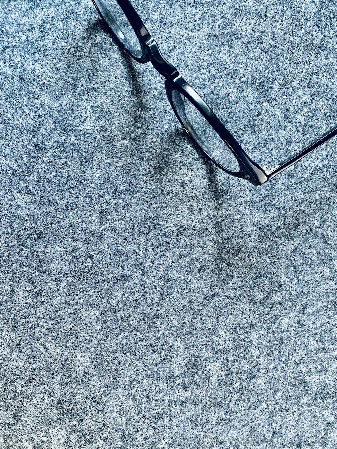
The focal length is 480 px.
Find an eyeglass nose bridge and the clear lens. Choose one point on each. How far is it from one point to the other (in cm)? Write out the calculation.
Eyeglass nose bridge: pixel (160, 61), depth ~ 20.7 cm
Clear lens: pixel (204, 133), depth ~ 23.2 cm
Gap across the image ~ 3.4 cm
Depth gap = 23.2 - 20.7 = 2.5 cm
Straight-line distance = sqrt(gap across the image**2 + depth gap**2) = sqrt(3.4**2 + 2.5**2) = 4.2 cm
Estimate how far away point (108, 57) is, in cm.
24.8
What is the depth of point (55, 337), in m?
0.237
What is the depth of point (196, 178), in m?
0.241
